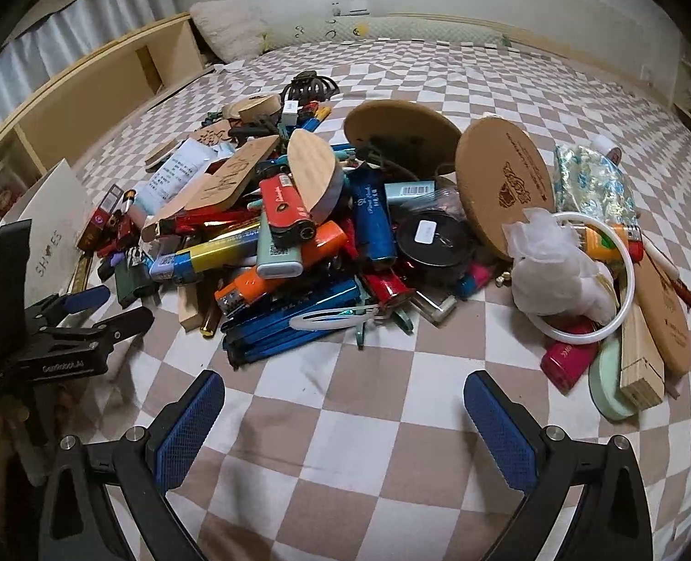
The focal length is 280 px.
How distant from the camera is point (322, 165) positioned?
0.550 feet

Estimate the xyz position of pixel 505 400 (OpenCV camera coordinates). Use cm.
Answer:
(5.5, 4.0, 8.0)

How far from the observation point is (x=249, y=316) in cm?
15.0

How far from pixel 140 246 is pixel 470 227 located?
10.62 inches

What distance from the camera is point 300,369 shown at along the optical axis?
0.147 metres

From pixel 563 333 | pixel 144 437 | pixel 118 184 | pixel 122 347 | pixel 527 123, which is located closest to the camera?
pixel 144 437

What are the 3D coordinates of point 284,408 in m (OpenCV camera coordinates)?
(-0.031, 0.066, 0.134)

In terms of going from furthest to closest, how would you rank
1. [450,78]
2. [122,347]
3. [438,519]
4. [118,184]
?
[450,78]
[118,184]
[122,347]
[438,519]

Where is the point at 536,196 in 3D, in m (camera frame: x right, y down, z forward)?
(0.128, -0.058, 0.153)

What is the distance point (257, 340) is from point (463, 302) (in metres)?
0.119

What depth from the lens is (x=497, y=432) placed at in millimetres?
73

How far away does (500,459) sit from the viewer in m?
0.069

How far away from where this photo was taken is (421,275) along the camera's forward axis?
150 millimetres

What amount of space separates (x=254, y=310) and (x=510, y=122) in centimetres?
20.3

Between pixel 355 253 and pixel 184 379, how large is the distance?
13.2 centimetres

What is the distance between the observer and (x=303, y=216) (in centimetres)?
13.7

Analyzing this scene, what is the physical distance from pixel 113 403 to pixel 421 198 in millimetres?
261

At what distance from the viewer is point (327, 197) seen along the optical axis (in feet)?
0.524

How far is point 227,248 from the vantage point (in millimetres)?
156

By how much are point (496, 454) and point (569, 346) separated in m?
0.086

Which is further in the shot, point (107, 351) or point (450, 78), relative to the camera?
point (450, 78)

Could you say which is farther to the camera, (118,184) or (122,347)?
(118,184)

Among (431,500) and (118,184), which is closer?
(431,500)
